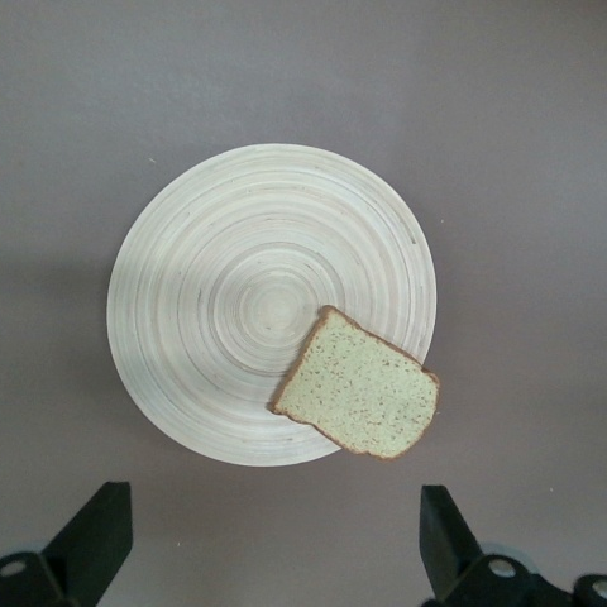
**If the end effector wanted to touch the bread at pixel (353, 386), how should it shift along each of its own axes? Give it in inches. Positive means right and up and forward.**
2.1, -1.5, 11.9

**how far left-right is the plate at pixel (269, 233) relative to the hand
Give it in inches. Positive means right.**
-1.0

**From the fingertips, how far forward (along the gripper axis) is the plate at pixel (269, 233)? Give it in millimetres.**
293

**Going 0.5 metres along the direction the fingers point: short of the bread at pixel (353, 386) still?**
No

